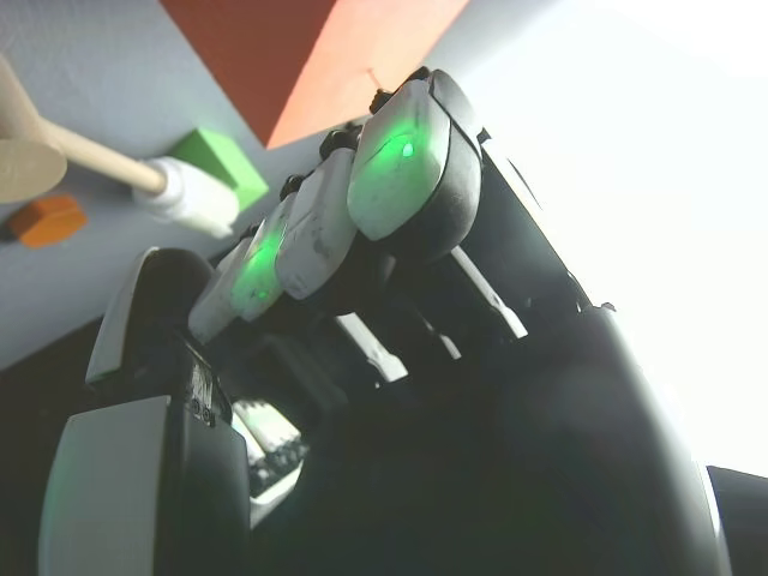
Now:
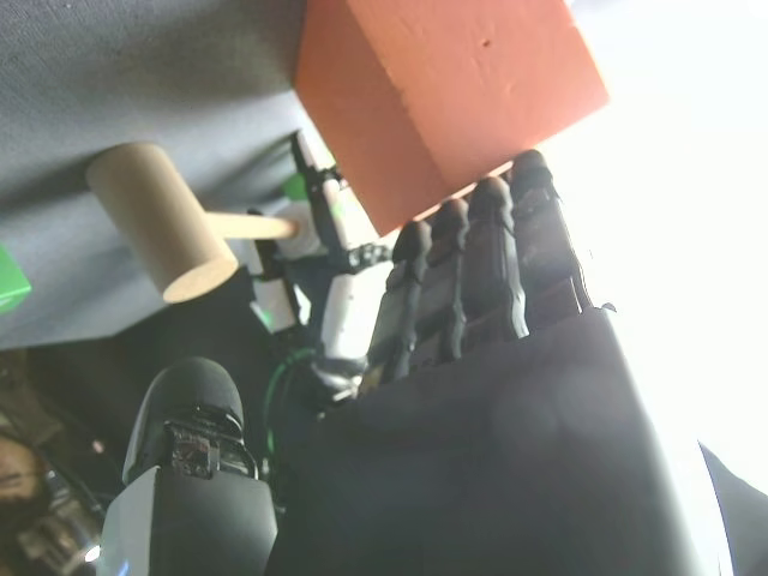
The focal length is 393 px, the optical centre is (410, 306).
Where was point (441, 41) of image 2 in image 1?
out of view
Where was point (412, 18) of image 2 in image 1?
out of view
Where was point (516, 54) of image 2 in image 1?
out of view
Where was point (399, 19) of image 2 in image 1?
out of view
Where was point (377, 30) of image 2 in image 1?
out of view
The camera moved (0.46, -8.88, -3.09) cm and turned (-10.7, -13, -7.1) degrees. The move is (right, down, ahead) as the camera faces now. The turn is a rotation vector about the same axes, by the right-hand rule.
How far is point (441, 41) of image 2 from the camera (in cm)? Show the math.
Same point in image 1: out of view, so can't triangulate
Depth by eye ≈ 15.8 cm
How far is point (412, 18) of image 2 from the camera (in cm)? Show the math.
Same point in image 1: out of view, so can't triangulate
Depth by eye ≈ 15.5 cm
